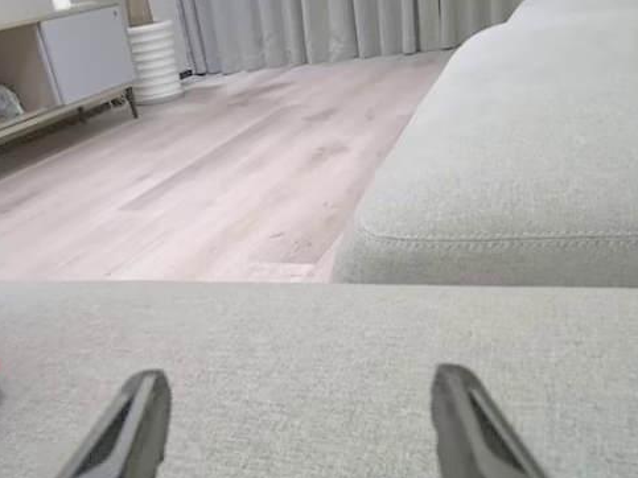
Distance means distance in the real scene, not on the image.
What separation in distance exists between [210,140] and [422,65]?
124.6 cm

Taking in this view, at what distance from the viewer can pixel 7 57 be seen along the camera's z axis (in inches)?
102.92

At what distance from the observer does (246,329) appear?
1.067 ft

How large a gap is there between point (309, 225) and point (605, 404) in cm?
129.3

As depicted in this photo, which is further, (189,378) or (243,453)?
(189,378)

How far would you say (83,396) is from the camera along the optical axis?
27.8 cm

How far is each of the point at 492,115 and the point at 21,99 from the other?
7.979ft

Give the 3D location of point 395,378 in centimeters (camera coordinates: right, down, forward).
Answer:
(3.1, 5.7, 26.1)

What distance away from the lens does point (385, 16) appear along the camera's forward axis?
359.5 centimetres

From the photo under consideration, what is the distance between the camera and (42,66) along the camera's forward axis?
257.7 cm

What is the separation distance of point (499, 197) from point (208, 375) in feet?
1.08

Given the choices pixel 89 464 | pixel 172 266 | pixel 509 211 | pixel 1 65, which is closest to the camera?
pixel 89 464

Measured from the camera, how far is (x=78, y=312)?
380 millimetres

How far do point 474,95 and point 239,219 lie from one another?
907 mm

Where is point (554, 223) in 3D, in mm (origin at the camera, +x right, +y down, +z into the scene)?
(175, -10, 501)

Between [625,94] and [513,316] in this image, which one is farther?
[625,94]

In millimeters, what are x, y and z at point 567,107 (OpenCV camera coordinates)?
(242, -126, 671)

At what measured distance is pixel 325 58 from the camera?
3.78 m

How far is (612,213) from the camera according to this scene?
49.2cm

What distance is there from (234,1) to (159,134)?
4.787 ft

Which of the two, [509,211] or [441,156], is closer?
[509,211]

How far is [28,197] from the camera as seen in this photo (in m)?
2.10

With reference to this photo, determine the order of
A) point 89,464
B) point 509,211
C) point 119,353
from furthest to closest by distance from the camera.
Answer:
point 509,211 > point 119,353 > point 89,464
